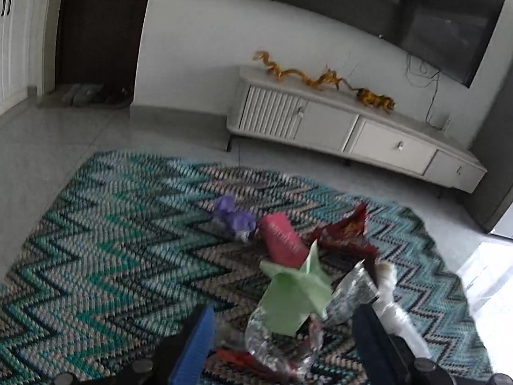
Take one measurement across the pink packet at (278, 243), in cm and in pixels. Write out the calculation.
True size ≈ 3.8 cm
Opposite edges: (267, 251), (295, 231)
Apparent size = sqrt((295 - 267)^2 + (251 - 231)^2) = 34 px
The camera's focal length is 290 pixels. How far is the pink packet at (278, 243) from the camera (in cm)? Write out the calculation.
Distance = focal length * true size / apparent size = 290 * 3.8 / 34 = 32.4 cm
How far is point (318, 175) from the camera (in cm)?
150.3
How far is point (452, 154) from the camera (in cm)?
159.9
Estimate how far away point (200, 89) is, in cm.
142.3
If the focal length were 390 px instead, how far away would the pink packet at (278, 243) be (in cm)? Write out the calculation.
Distance = focal length * true size / apparent size = 390 * 3.8 / 34 = 43.6 cm
